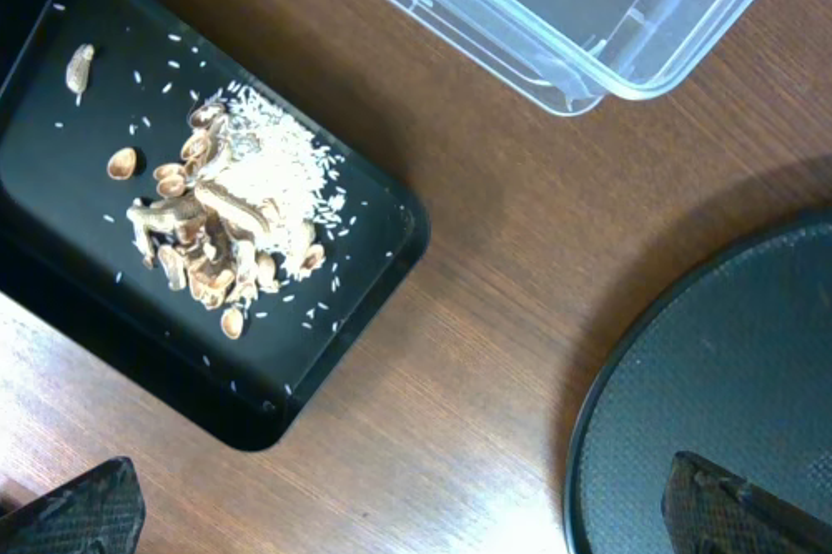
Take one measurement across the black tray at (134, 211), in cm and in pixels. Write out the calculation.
Physical size ~ 18.7 cm
Edges: (57, 326), (235, 63)
Size in the image = sqrt((235 - 57)**2 + (326 - 63)**2) = 318 px
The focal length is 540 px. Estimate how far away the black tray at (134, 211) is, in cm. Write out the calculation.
Distance from the camera = focal length * physical size / size in the image = 540 * 18.7 / 318 = 31.8 cm
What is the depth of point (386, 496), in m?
0.375
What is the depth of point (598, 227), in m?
0.331
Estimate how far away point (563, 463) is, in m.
0.365
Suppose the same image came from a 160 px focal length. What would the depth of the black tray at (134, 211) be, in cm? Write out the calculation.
Distance from the camera = focal length * physical size / size in the image = 160 * 18.7 / 318 = 9.4 cm
